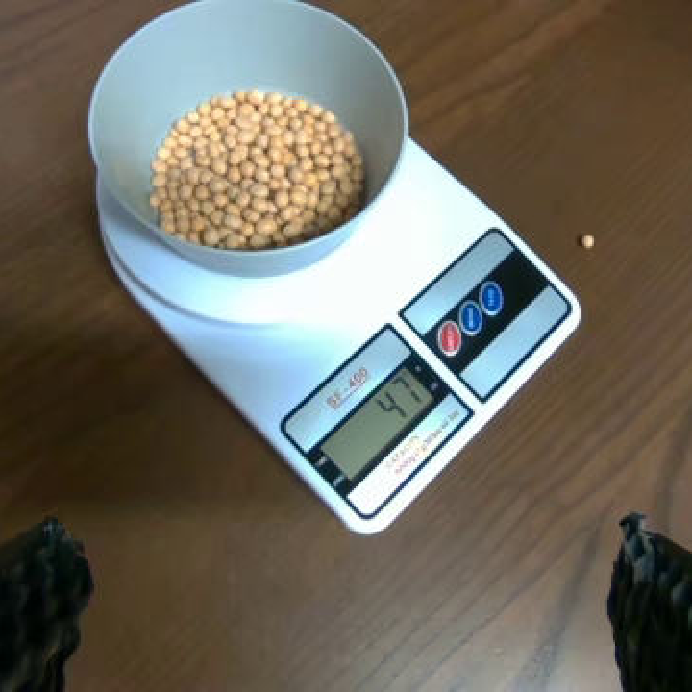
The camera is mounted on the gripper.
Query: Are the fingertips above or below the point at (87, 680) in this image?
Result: above
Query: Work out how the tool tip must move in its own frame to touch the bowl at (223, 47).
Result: left by 5.8 cm, up by 7.0 cm, forward by 23.2 cm
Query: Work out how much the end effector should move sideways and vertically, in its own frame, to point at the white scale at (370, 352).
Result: right by 0.7 cm, down by 5.2 cm
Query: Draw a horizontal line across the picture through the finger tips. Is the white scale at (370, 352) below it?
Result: no
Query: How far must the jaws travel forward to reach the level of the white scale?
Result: 17.6 cm
